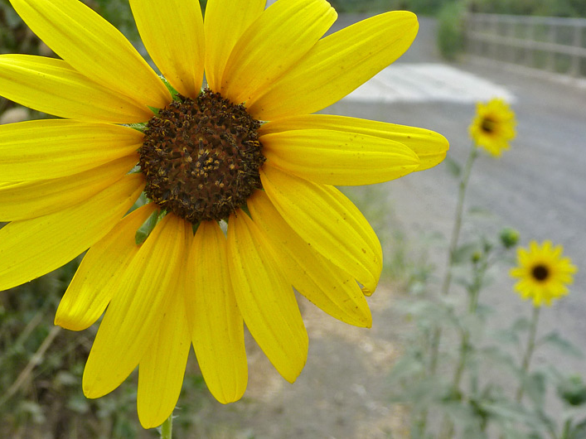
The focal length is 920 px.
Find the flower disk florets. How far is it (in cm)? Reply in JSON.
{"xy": [200, 157], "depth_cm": 16.7}
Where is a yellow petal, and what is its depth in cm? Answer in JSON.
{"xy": [35, 151], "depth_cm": 15.8}
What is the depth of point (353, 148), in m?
0.16
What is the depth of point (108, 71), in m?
0.16
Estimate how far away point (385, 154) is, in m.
0.15
